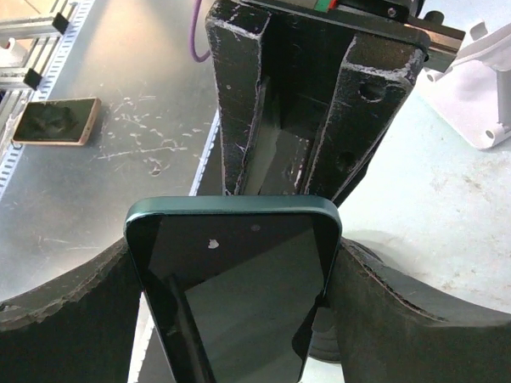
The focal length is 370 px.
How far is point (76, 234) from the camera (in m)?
0.49
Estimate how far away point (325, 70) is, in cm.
13.1
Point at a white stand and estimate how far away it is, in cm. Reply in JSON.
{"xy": [475, 93], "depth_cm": 35.6}
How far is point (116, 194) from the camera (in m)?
0.49
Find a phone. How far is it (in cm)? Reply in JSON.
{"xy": [233, 253], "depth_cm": 12.2}
